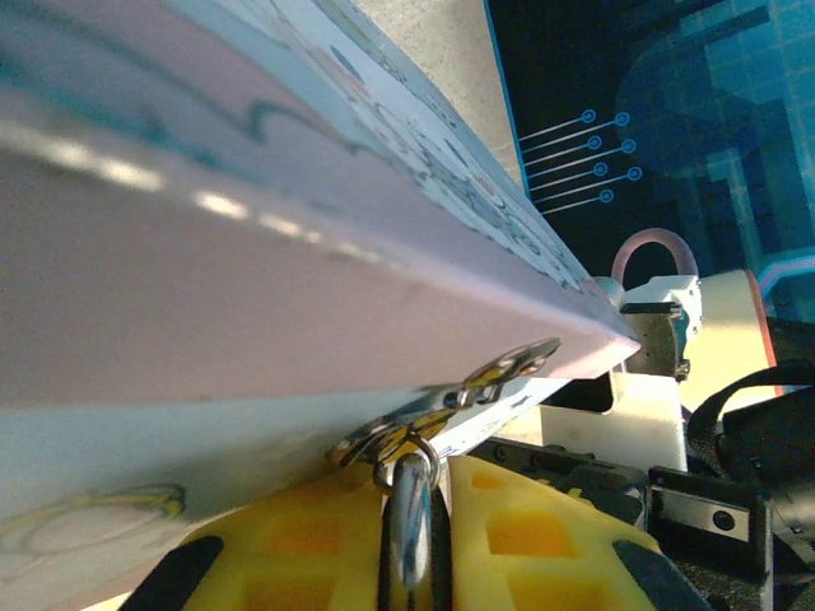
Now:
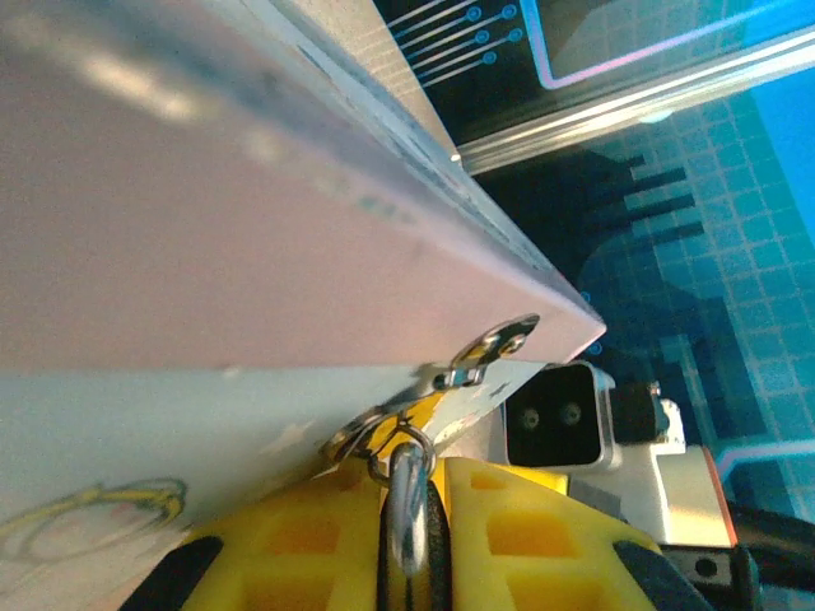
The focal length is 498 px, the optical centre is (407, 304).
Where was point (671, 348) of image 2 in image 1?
[719, 165]
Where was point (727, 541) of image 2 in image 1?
[765, 363]
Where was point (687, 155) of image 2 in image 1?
out of view
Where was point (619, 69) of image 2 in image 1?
out of view
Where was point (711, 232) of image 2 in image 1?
[776, 18]
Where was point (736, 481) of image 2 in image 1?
[778, 294]
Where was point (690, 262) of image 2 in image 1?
[748, 61]
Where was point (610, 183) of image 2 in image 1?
out of view
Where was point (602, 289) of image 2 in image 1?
[644, 106]
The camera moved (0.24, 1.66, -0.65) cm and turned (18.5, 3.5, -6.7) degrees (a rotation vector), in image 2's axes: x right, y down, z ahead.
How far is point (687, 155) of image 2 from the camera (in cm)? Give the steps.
In image 1: out of view, so can't triangulate
Depth: about 69.5 cm
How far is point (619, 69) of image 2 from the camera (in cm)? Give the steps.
In image 1: out of view, so can't triangulate
Depth: about 68.6 cm
